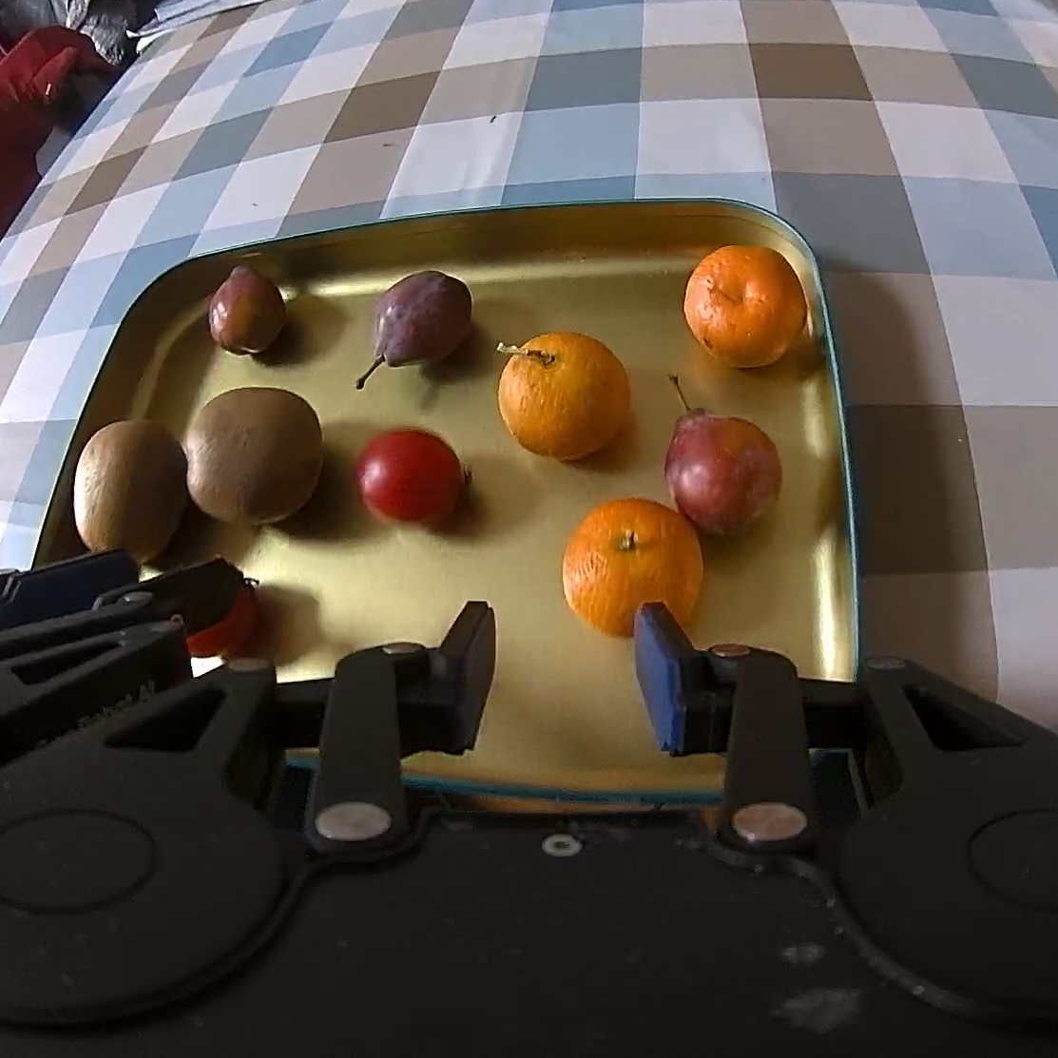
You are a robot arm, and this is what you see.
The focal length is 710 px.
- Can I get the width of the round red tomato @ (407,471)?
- 3.7cm
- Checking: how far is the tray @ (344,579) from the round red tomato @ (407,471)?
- 5.1cm
